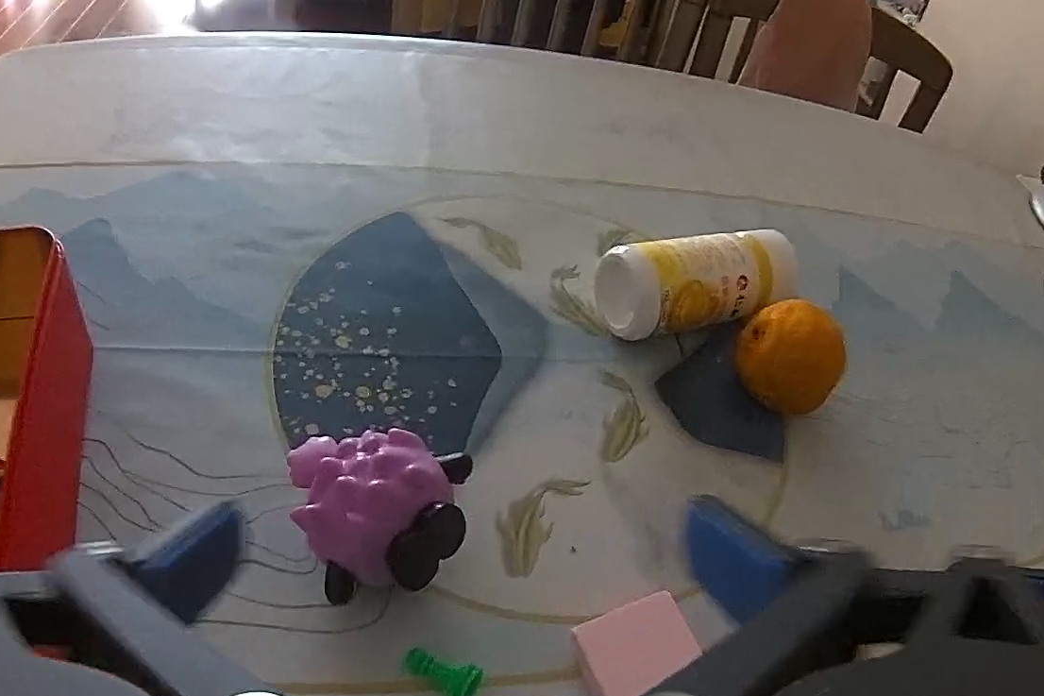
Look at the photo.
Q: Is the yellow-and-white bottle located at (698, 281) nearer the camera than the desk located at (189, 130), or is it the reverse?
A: the yellow-and-white bottle
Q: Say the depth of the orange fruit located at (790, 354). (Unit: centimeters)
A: 29.1 cm
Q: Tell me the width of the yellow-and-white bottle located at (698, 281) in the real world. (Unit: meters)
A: 0.044 m
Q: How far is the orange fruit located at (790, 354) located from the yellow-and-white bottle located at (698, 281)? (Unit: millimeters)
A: 54 mm
